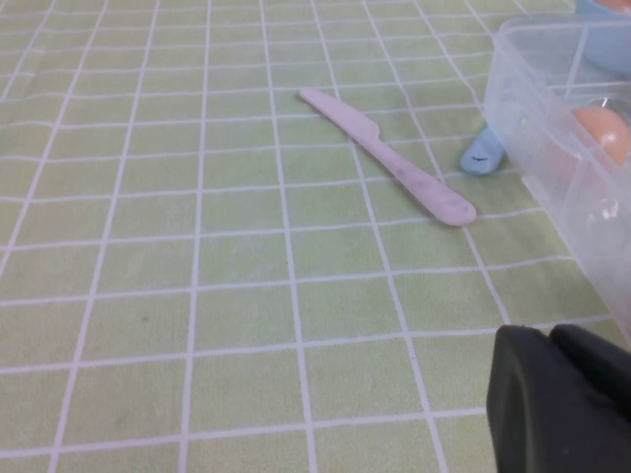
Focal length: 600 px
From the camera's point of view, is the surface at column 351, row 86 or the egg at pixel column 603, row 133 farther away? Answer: surface at column 351, row 86
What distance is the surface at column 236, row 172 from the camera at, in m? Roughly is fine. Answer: 0.39
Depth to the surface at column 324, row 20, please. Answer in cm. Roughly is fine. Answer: 58
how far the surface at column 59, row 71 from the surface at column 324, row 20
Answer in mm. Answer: 244
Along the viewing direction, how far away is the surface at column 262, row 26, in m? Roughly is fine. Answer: 0.57
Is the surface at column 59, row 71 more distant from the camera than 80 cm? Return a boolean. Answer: False
